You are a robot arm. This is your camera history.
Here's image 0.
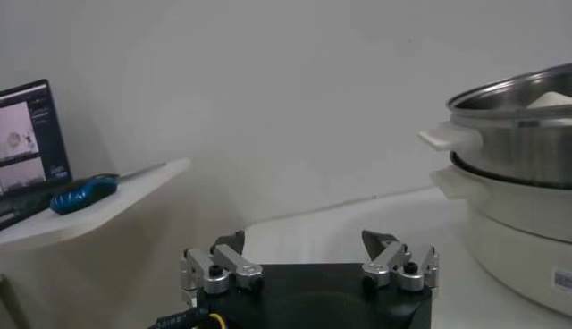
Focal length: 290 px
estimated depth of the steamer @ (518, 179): 28 centimeters
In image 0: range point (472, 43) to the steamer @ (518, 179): 43 centimeters
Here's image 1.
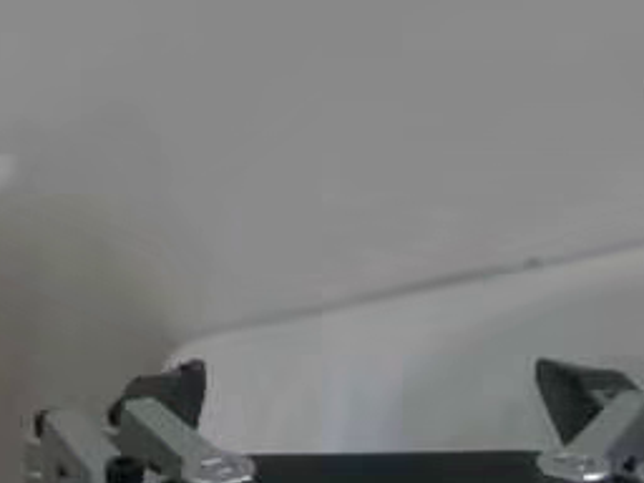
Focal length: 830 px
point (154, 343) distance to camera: 77 centimeters
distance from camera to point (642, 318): 57 centimeters
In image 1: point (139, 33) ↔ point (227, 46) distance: 7 centimeters
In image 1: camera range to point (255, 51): 67 centimeters
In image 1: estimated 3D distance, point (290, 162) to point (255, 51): 10 centimeters
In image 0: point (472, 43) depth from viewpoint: 59 centimeters
